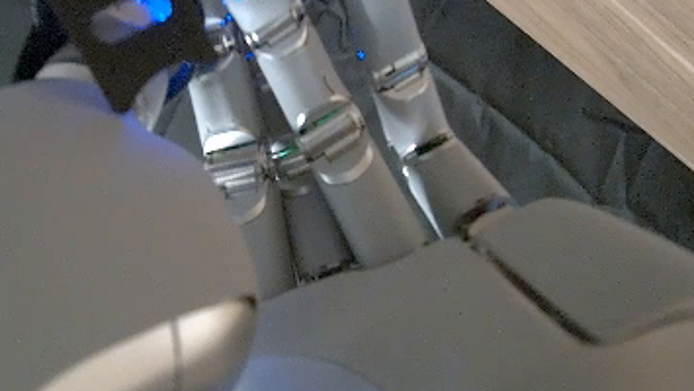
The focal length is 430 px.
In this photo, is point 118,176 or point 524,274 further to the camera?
point 524,274

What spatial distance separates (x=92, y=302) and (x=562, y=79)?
0.576 meters

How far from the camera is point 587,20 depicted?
366 mm

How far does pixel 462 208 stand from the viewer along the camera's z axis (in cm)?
11.2

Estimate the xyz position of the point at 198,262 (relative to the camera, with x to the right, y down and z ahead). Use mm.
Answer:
(-17, 7, 48)

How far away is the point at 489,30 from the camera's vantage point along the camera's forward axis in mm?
509

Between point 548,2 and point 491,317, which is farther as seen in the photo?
point 548,2

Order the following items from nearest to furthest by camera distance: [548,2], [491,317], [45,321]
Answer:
1. [45,321]
2. [491,317]
3. [548,2]

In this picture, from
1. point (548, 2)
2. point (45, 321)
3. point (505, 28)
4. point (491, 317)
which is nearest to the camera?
point (45, 321)

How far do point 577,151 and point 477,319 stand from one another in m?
0.560

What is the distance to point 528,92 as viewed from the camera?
53.6cm

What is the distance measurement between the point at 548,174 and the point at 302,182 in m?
0.519

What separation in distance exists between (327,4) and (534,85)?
0.819ft

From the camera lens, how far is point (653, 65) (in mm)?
370

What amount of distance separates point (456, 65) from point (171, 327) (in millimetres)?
513

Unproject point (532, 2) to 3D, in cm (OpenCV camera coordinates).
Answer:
(15.4, -15.3, 40.1)

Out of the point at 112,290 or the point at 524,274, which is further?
the point at 524,274

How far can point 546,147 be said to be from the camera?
1.832 ft

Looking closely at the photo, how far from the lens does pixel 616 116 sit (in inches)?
22.04

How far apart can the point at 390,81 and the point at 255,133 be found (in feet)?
0.122

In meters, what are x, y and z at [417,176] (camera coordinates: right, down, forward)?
(0.018, -0.005, 0.121)

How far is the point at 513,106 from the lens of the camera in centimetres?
53.8

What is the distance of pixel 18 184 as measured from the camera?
45mm
